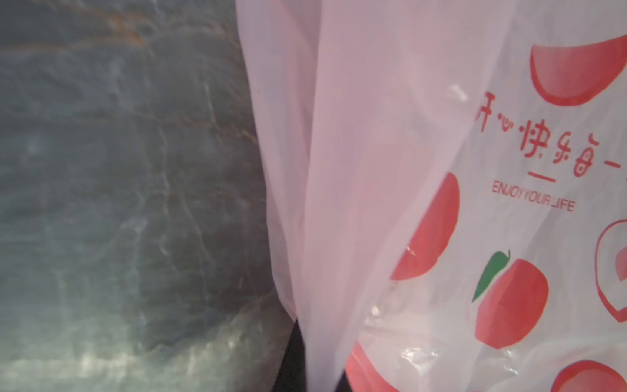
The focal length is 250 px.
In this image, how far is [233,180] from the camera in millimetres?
91

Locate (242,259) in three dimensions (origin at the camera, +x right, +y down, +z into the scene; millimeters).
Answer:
(-27, 23, 97)

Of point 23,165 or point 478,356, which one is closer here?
point 23,165

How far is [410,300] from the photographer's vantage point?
0.370 ft

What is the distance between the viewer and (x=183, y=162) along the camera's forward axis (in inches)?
3.28

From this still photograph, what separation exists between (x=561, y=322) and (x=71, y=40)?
23.8cm

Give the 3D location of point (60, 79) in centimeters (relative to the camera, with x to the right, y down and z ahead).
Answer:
(-7.1, -3.1, 6.7)

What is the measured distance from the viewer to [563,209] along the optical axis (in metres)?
0.123

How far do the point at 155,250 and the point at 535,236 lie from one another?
165 mm

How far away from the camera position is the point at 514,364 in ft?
0.455

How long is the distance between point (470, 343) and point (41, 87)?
7.55 inches

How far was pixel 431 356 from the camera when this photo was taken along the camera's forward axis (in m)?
0.122

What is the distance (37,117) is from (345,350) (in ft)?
0.367

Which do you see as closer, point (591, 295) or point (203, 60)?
point (203, 60)

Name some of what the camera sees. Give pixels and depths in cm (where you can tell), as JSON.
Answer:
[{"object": "tabletop", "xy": [85, 200], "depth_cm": 7.4}, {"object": "plastic bag", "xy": [394, 142]}]

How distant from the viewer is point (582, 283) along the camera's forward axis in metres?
0.135

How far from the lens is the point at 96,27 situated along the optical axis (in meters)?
0.068

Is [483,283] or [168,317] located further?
[483,283]
